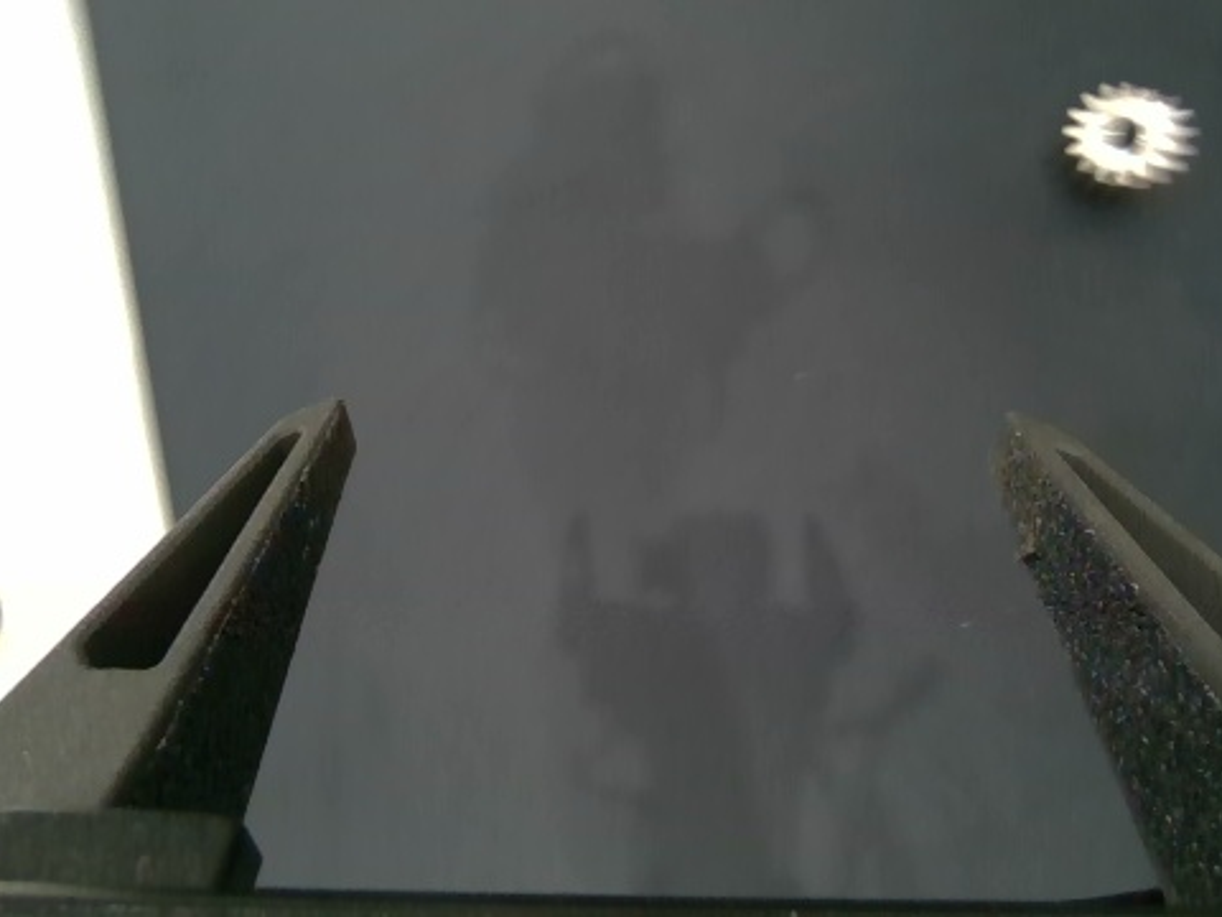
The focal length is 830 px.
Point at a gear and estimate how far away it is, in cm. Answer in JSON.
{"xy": [1131, 136], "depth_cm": 34.9}
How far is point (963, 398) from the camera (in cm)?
37.2
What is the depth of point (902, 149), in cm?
37.9
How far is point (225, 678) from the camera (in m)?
0.083
